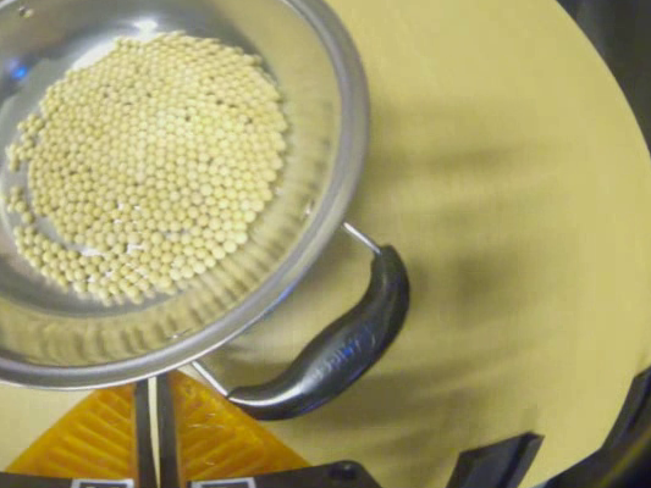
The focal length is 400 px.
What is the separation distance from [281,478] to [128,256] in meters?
0.150

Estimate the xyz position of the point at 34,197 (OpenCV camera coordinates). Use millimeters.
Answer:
(-164, -30, 178)

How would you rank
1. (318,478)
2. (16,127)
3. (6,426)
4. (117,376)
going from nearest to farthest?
(318,478)
(117,376)
(6,426)
(16,127)

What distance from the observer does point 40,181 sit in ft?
0.590

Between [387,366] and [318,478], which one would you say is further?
[387,366]

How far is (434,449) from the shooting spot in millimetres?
188

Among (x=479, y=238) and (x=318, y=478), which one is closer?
(x=318, y=478)

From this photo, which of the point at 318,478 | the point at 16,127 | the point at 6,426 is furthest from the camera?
the point at 16,127

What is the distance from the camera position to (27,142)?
182 mm

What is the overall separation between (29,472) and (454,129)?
0.889ft

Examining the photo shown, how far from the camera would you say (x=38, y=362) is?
0.380ft

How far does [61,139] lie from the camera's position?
0.612 ft

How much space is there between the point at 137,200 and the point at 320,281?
0.352ft

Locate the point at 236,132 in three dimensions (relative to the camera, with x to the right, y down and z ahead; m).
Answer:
(-0.045, -0.067, 0.198)

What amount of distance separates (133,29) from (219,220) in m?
0.158

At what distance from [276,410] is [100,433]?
0.253 ft

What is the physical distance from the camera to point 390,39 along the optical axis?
0.252 meters

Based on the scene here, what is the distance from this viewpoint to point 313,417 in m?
0.185

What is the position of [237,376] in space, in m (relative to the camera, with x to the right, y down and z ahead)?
(-0.039, 0.076, 0.187)

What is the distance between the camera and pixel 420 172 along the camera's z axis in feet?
0.739

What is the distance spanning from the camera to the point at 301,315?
0.199 metres

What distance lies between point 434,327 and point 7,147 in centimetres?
28.4

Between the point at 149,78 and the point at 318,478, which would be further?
the point at 149,78
